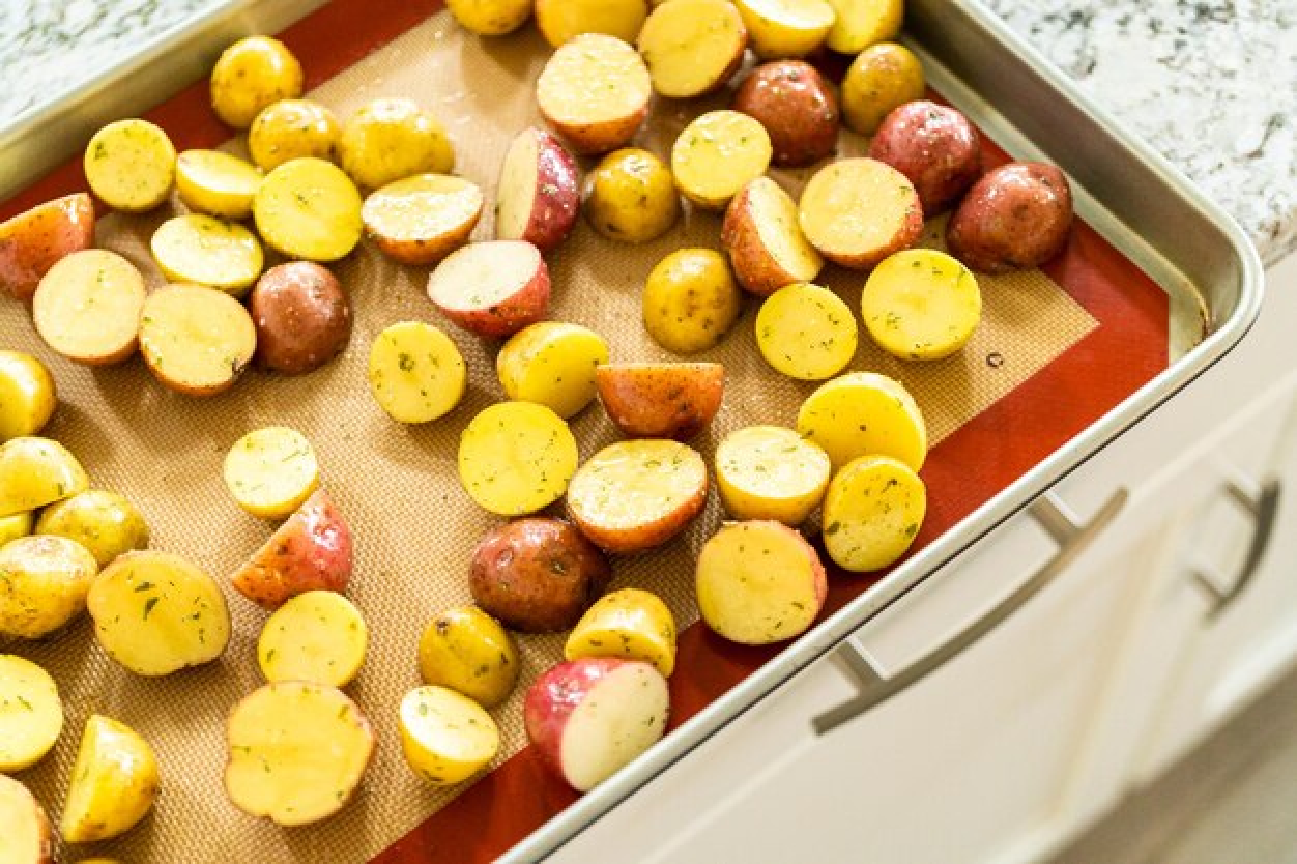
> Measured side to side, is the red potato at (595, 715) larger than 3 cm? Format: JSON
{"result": true}
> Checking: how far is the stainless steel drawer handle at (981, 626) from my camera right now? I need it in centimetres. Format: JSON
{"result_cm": 86.1}
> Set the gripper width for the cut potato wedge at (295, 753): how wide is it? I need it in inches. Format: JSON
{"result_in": 1.9}
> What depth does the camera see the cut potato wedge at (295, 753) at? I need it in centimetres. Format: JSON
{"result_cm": 76.2}
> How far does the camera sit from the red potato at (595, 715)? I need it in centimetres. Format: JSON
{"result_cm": 75.4}
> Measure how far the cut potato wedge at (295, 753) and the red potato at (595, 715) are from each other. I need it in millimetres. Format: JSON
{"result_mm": 99}
